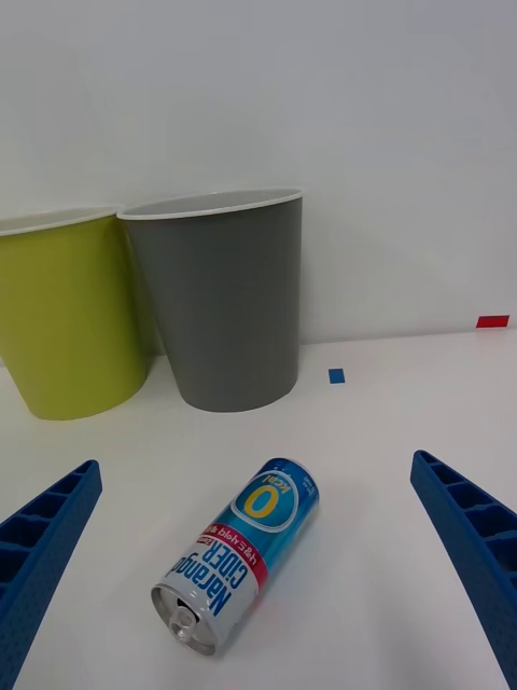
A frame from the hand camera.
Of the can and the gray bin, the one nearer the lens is the can.
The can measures 0.05m across.
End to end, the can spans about 0.14m.
